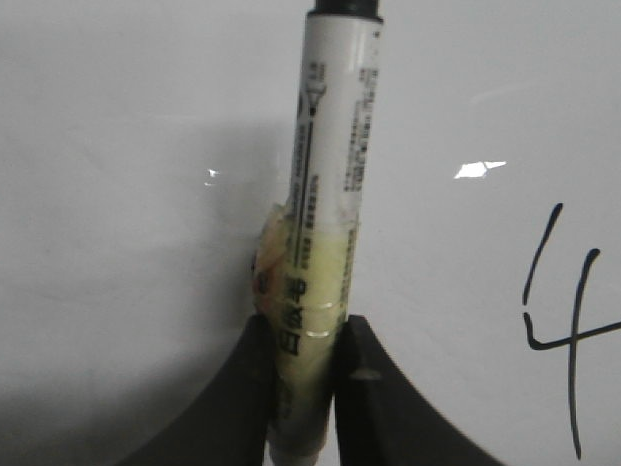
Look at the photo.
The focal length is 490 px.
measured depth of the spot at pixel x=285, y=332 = 10.3 centimeters
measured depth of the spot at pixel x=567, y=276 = 18.5 centimeters
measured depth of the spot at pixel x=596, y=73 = 17.4 centimeters
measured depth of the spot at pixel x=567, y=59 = 17.1 centimeters
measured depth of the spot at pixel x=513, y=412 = 18.8 centimeters
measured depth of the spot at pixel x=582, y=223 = 18.3 centimeters
